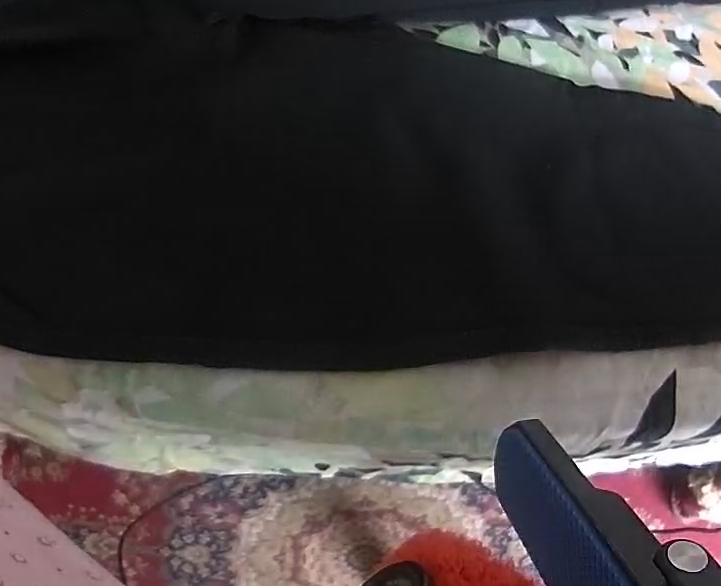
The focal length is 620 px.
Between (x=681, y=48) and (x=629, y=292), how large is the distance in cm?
25.0

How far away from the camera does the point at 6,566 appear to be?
0.677 ft

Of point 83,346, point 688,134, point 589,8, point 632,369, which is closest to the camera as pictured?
point 83,346

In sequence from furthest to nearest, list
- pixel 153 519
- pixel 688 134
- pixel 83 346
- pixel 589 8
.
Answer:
pixel 153 519, pixel 589 8, pixel 688 134, pixel 83 346

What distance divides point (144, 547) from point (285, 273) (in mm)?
497

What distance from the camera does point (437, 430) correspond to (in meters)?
0.30

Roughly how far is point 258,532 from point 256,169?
48.7 centimetres

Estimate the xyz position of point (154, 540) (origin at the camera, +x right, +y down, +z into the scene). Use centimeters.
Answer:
(-22.5, 29.1, 64.3)

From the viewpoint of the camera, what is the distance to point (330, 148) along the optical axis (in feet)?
1.09

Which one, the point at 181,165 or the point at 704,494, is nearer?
the point at 181,165

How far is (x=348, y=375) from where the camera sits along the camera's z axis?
29.8 centimetres

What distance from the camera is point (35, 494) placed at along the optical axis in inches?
25.03

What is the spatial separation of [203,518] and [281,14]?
54.6 centimetres

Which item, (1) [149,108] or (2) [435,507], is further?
(2) [435,507]

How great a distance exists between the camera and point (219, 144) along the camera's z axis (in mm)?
326

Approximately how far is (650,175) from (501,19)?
0.16 m

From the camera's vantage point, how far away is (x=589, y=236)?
33.4 cm

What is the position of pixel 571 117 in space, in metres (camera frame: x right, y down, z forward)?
(0.138, -0.107, 0.368)

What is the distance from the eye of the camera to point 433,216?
0.33m

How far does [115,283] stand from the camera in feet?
0.94

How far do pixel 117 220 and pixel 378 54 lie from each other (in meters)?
0.19

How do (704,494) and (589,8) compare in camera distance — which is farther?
(704,494)

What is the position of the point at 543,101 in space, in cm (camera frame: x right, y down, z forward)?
(12.1, -11.8, 37.0)
